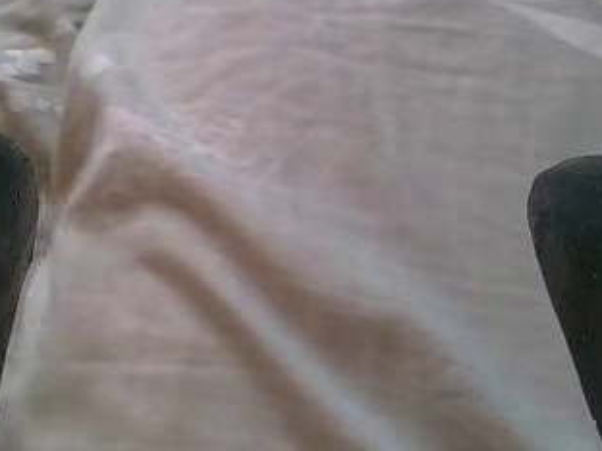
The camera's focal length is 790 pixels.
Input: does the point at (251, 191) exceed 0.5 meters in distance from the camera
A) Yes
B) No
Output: B
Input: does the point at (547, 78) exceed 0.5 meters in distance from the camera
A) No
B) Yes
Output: A
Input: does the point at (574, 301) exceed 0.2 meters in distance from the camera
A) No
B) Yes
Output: A
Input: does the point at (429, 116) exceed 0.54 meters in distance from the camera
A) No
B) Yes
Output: A
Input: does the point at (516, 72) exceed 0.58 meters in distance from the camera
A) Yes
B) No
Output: B
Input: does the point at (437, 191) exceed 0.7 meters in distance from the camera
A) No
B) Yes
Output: A
